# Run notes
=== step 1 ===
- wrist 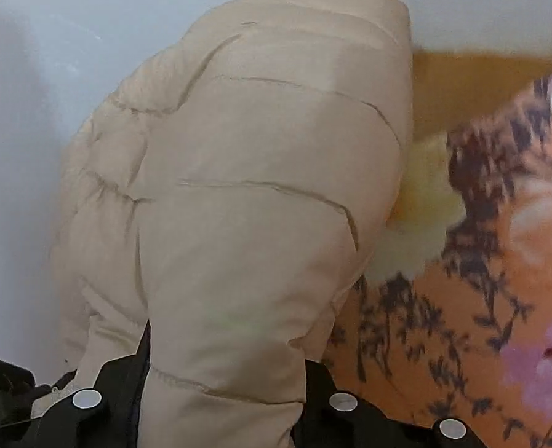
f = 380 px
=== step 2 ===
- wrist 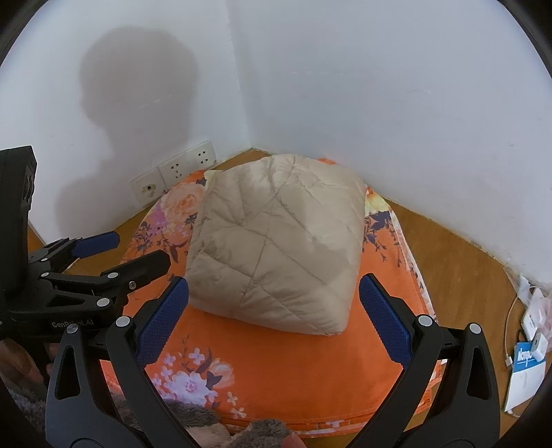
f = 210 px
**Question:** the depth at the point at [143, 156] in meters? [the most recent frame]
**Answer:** Depth: 0.499 m.

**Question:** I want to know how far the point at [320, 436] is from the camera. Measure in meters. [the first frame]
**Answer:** The camera is 0.074 m from the point at [320, 436].

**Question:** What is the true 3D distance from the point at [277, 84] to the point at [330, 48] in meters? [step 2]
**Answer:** Around 0.163 m.

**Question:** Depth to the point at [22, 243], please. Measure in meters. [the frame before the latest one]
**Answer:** Close to 0.354 m.

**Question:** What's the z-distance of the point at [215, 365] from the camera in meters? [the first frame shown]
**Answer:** About 0.075 m.

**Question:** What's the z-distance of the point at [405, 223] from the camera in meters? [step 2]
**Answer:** Close to 0.322 m.

